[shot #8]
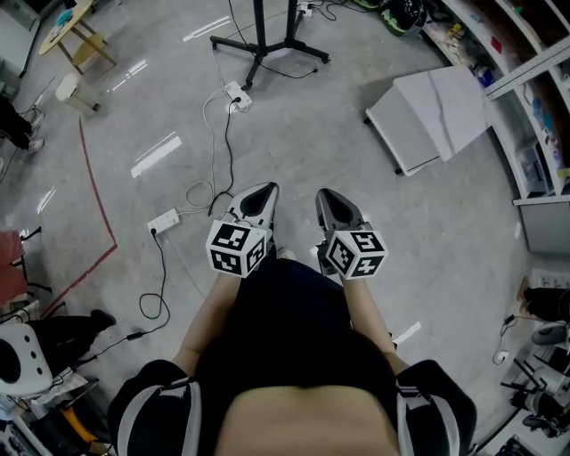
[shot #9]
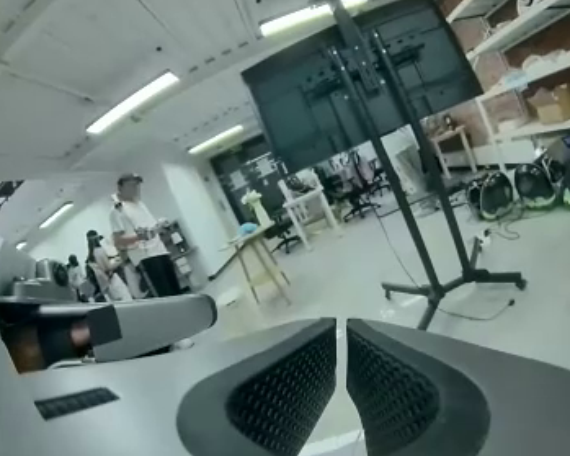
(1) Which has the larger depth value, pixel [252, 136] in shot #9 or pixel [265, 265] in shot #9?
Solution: pixel [252, 136] in shot #9
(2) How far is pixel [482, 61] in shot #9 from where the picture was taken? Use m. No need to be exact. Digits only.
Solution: 2.0
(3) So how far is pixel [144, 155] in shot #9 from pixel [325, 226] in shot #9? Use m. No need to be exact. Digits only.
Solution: 3.7
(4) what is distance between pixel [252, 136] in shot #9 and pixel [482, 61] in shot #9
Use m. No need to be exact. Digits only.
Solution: 4.2
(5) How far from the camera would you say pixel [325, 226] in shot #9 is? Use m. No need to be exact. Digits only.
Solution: 4.4
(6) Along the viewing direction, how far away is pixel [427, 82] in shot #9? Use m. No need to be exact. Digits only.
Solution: 1.0
